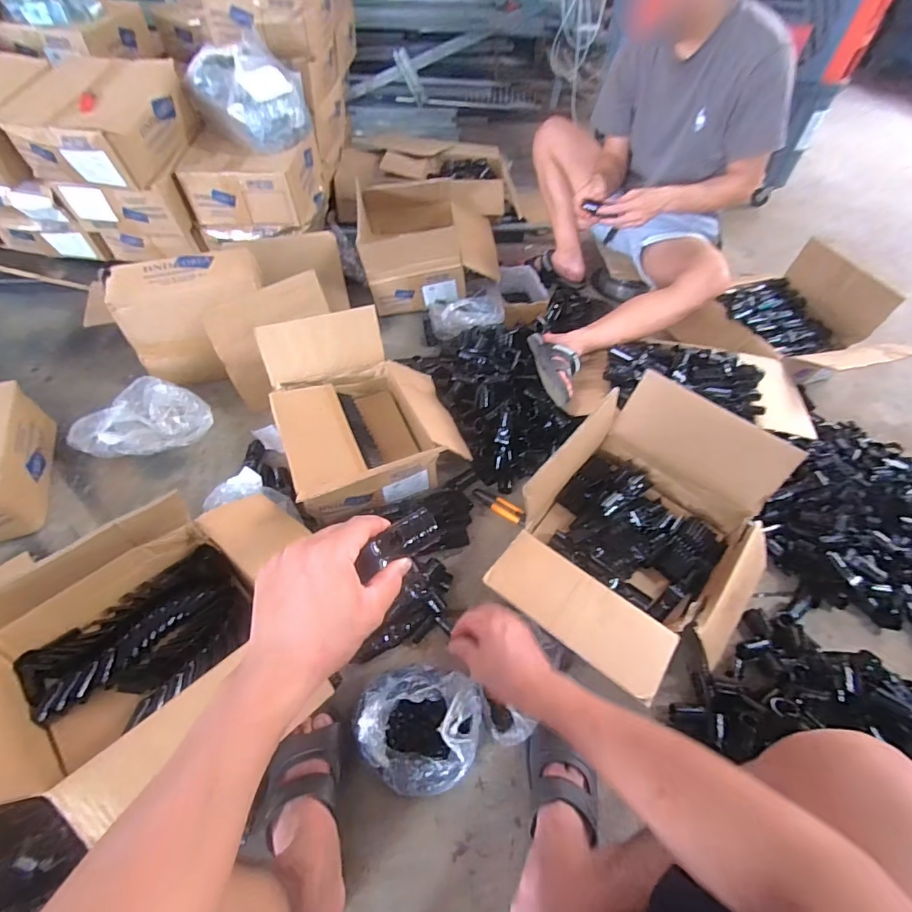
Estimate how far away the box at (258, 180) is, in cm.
127.5
